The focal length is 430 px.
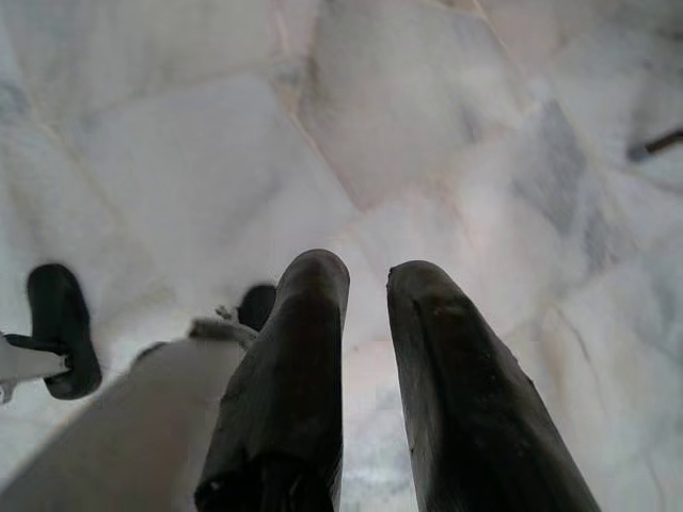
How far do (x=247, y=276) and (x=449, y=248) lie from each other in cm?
30.7

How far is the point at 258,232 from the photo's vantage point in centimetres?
63.5

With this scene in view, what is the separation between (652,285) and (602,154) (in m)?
0.22

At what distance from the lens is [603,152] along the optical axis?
0.66 m

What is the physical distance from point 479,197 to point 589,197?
0.17 m

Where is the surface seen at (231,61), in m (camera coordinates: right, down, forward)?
(-0.153, -0.270, 0.621)

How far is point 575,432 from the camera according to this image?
0.69 metres

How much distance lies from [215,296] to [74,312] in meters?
0.19

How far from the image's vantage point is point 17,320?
2.035ft

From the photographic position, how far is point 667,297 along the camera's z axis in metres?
0.68

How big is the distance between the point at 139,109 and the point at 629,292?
792 millimetres

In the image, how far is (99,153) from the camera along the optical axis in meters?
0.62

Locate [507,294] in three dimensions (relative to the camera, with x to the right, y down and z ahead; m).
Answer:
(0.263, 0.071, 0.669)

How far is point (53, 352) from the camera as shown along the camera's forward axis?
562mm

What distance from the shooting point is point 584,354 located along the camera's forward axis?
0.68 meters

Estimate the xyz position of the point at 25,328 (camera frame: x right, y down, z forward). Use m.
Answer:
(-0.447, 0.113, 0.619)

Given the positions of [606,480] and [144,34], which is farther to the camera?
[606,480]

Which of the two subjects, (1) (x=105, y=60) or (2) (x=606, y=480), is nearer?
(1) (x=105, y=60)

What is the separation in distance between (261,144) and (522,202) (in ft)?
1.32

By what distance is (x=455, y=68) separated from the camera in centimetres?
63.8
